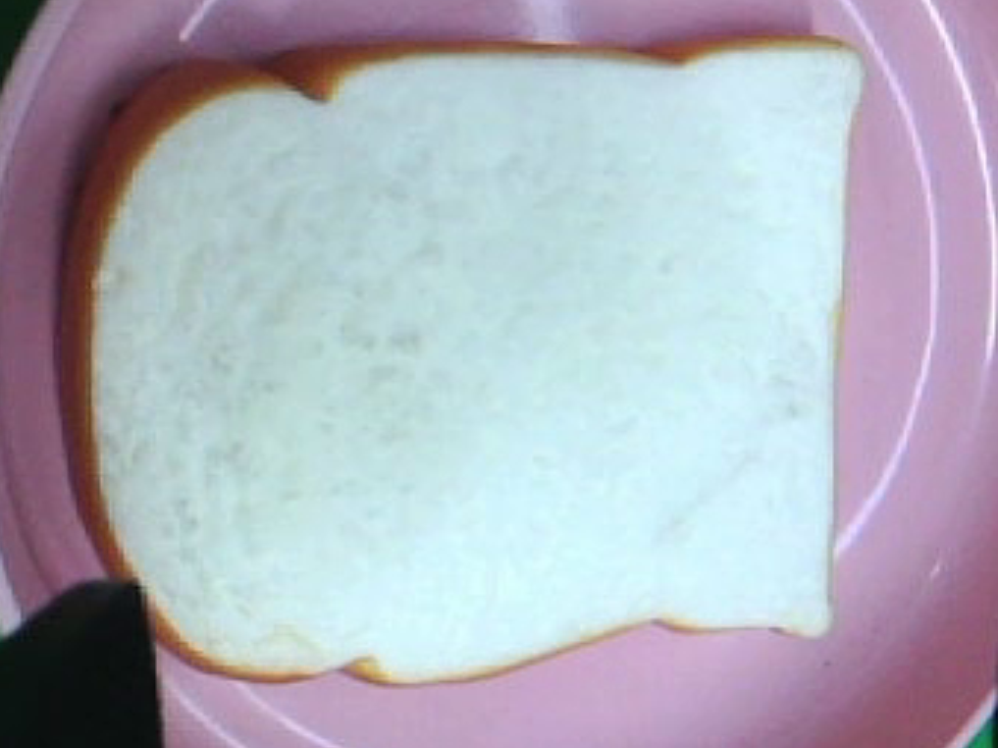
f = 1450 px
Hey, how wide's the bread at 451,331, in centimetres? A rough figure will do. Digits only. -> 13
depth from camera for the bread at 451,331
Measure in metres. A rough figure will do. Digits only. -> 0.22
